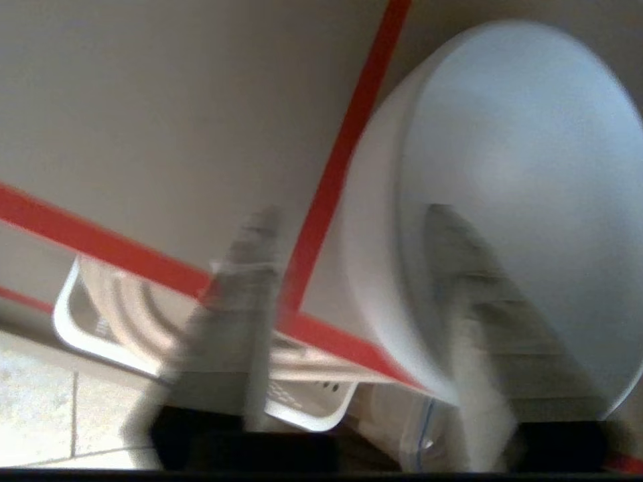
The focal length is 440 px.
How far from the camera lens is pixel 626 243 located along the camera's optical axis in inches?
5.73

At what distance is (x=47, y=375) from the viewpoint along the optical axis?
1.706ft

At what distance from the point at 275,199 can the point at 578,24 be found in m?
0.193

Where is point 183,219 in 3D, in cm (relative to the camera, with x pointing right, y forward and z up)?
(-4.2, 13.2, 0.6)

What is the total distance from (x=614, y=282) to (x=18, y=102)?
7.43 inches

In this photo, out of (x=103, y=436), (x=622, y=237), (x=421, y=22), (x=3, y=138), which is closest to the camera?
(x=3, y=138)

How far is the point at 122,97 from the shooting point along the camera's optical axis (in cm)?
12.6

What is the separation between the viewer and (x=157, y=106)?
130 millimetres

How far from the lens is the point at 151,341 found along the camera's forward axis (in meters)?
0.220

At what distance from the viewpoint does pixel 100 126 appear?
0.123m

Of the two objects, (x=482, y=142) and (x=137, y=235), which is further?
(x=482, y=142)

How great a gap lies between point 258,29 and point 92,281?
0.152 metres

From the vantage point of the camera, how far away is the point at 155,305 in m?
0.219

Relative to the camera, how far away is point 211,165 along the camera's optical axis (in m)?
0.137

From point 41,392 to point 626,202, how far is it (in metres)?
0.609

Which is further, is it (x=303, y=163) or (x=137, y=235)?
(x=303, y=163)

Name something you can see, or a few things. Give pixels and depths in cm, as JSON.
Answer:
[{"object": "dish", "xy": [530, 148], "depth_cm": 15.1}]

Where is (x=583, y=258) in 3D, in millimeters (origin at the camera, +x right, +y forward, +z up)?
(91, 151, -6)
